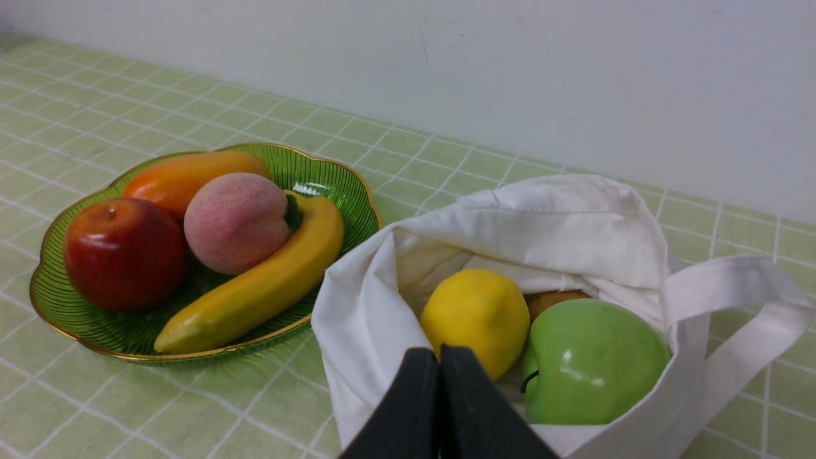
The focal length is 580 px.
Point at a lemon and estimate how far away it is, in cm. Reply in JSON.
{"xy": [474, 316], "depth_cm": 31.9}
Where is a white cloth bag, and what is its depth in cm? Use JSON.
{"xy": [562, 231], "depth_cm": 38.6}
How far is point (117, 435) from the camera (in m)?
0.357
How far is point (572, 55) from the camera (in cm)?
53.0
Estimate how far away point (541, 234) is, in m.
0.384
